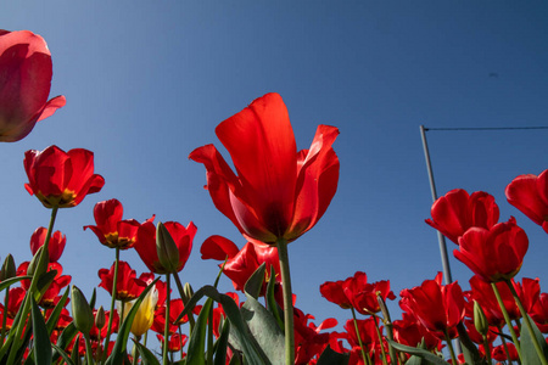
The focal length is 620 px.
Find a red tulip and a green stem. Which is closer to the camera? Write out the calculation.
Red tulip: at (270, 173), depth ≈ 37.3 cm
Green stem: at (507, 319), depth ≈ 59.8 cm
Depths: 37.3 < 59.8
Answer: red tulip
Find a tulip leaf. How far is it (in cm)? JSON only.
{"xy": [273, 299], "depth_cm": 40.2}
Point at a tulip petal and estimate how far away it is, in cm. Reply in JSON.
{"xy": [264, 158], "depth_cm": 36.8}
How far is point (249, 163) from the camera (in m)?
0.367
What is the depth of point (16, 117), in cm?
36.7
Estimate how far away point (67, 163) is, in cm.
66.2
